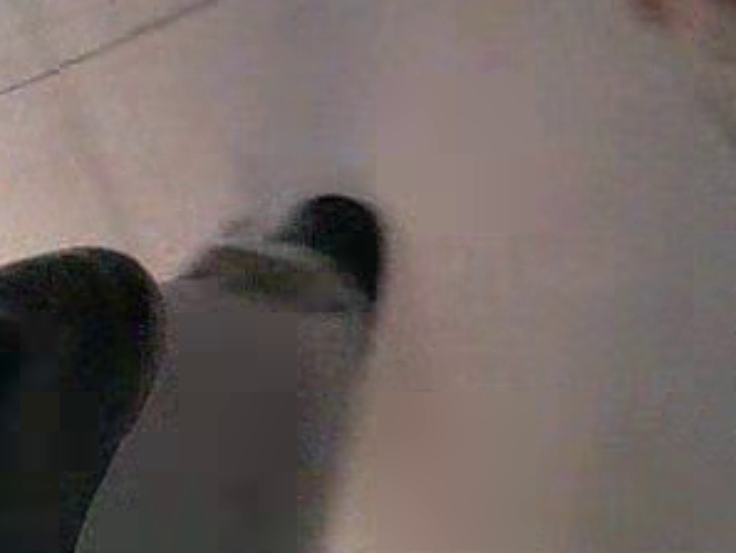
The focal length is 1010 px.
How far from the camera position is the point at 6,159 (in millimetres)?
639

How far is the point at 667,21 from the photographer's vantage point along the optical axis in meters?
0.624

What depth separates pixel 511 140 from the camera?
627 mm

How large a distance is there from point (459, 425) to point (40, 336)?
22.27 inches

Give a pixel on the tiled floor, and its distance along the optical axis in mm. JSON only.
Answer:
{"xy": [454, 95], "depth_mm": 625}

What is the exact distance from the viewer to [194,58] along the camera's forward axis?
629mm

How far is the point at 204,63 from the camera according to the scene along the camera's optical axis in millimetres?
629

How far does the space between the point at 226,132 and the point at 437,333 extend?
7.27 inches

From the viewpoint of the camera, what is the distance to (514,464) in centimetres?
63.2

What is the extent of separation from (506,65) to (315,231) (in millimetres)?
162

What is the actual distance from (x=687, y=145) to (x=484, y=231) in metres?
0.142

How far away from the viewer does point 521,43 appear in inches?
24.58

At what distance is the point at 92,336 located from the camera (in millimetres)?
90

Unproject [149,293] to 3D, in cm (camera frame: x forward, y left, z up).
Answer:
(11.2, 2.4, -0.2)

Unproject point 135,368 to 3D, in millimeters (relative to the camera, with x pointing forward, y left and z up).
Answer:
(105, 24, -9)
